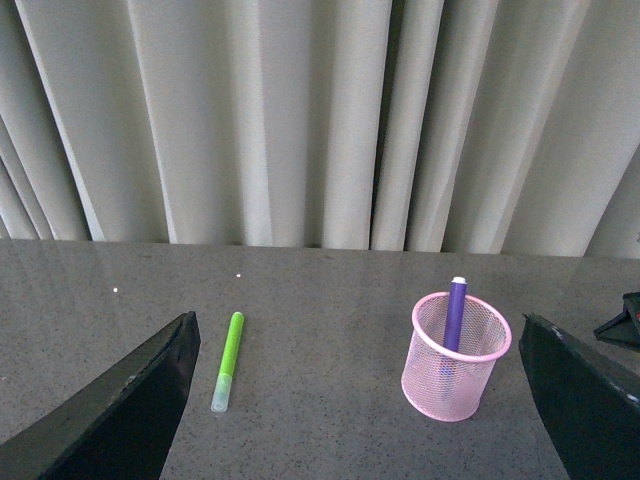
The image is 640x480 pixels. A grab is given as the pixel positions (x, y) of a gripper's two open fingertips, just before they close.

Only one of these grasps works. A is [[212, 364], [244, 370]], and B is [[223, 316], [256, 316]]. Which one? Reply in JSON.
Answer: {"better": "A", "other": "slips"}

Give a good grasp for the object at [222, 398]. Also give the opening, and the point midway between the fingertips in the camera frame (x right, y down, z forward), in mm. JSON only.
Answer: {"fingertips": [[214, 357], [246, 359]], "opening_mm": 36, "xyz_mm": [-101, 127, 450]}

